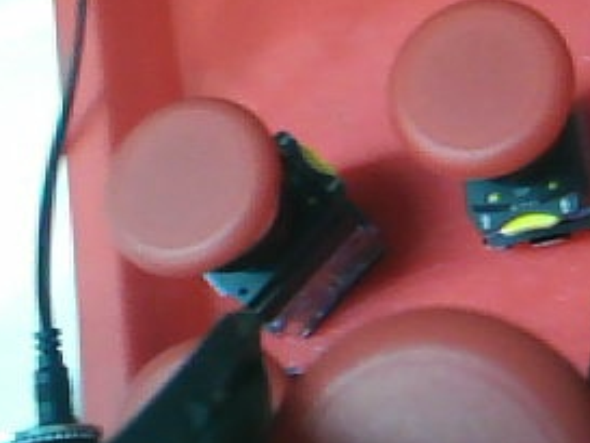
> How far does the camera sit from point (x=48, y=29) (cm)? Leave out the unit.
35.2
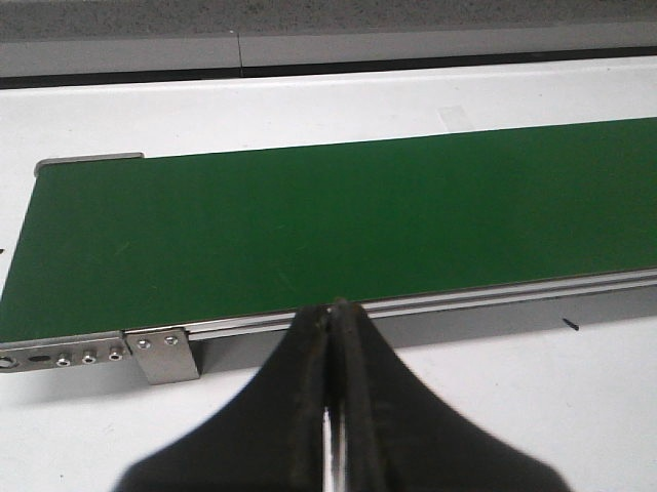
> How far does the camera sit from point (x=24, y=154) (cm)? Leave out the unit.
48.4
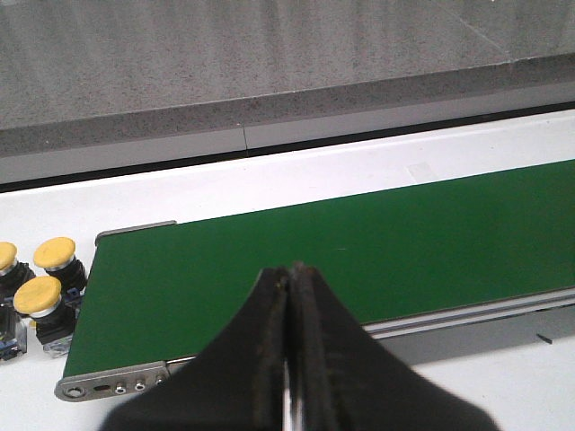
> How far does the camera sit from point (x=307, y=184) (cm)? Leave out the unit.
58.4
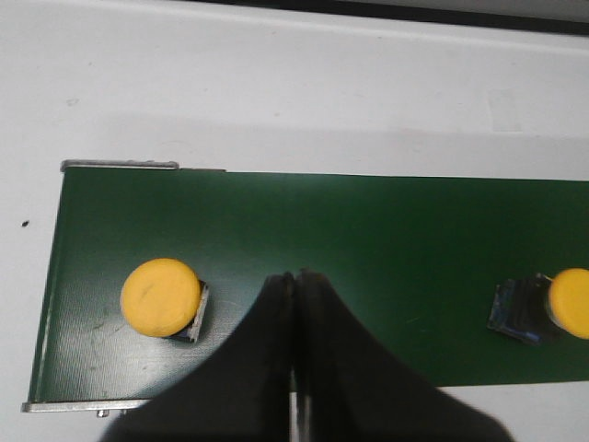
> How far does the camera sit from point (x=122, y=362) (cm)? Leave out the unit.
27.8
